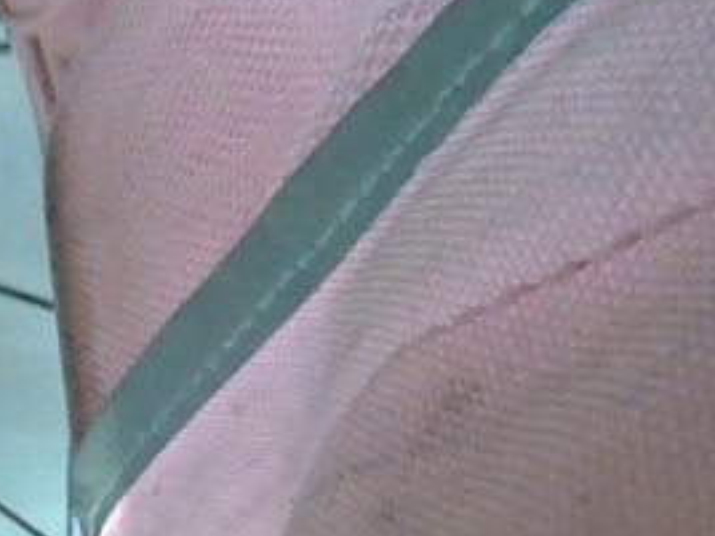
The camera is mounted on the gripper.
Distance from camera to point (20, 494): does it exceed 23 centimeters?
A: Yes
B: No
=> A
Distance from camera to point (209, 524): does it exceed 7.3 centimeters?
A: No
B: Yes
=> B
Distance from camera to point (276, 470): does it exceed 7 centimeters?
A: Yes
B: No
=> A
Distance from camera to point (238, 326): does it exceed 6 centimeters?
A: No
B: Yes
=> B
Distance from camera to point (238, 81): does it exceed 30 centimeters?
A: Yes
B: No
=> B
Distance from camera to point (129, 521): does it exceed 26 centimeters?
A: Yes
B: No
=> B
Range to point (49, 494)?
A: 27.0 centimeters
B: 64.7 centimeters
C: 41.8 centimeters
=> C
